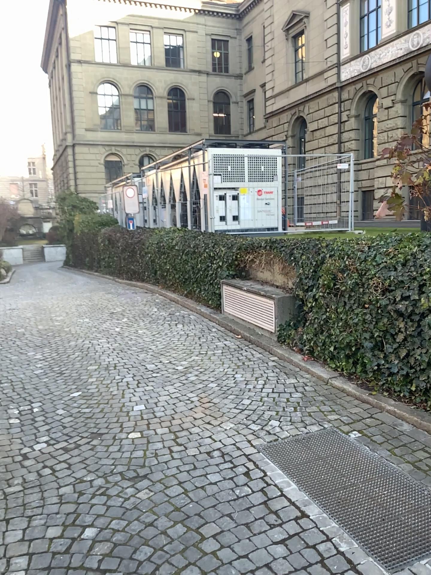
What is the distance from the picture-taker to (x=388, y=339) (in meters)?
3.97

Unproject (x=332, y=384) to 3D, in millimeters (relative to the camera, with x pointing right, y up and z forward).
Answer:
(1082, -946, 4398)

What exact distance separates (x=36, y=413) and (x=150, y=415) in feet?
3.25

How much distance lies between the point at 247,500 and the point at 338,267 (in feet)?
8.22

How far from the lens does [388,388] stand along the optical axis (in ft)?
12.9

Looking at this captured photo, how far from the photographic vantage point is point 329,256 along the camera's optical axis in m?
4.80

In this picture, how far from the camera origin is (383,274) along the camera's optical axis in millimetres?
4043

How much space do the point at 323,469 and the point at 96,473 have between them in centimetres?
144

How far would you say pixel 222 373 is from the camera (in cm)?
487

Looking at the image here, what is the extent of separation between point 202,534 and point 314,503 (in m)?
0.65

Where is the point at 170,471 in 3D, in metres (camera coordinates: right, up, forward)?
(-0.28, -1.22, 3.05)

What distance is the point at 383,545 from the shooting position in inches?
90.6

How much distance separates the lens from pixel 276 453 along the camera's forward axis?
321 cm

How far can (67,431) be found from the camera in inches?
145

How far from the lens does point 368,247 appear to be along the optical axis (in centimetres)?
438

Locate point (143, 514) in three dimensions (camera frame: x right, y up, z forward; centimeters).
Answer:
(-39, -128, 263)

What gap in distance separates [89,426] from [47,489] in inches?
34.1
